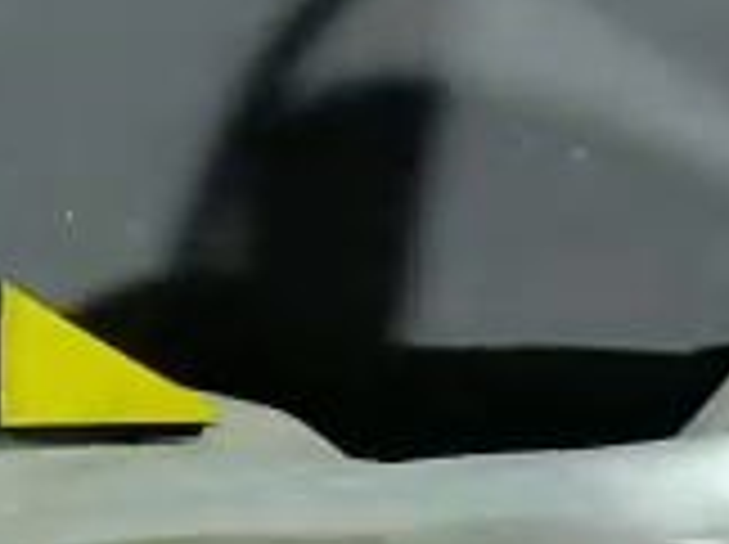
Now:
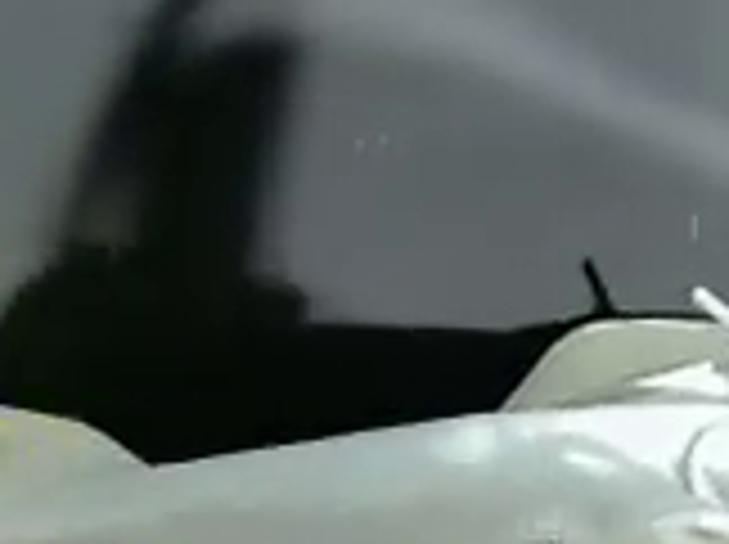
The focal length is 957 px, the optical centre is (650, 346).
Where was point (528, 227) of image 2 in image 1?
[667, 259]
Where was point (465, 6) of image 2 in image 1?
[611, 38]
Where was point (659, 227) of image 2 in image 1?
out of view
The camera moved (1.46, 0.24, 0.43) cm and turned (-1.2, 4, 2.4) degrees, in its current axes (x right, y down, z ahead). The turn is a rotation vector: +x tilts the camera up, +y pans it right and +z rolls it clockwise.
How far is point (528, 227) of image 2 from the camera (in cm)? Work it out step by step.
Same point in image 1: (667, 259)
Lens distortion: small
Corrected for the turn = (667, 259) rotated by (1.2, -4, -2.4) degrees = (596, 239)
Parallax in x = 596 − 528 = 68 px
Pixels from centre = 596 − 650 = -54 px
Depth = (focal length × move right − pixels from centre × move ahead) ÷ parallax = (957 × 1.46 − (-54) × 0.43) ÷ 68 = (1397.22 − (-23.22)) ÷ 68 = 1420.44 ÷ 68 = 20.9 cm
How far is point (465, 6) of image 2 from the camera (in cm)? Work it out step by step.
Same point in image 1: (611, 38)
Lens distortion: too large to triangulate
Depth ≈ 19.5 cm
